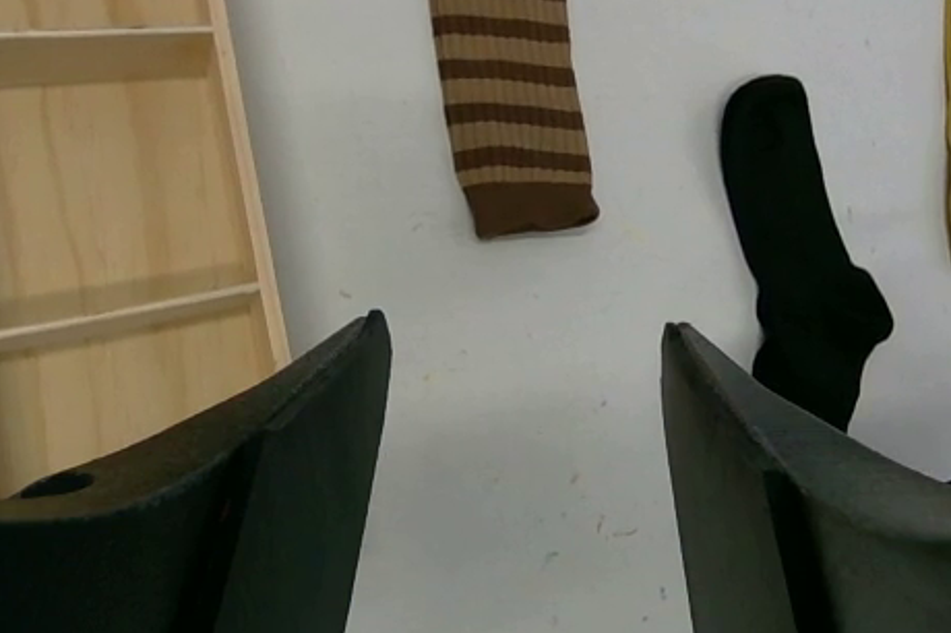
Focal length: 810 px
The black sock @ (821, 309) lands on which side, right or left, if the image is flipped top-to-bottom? right
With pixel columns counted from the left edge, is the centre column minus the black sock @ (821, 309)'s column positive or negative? negative
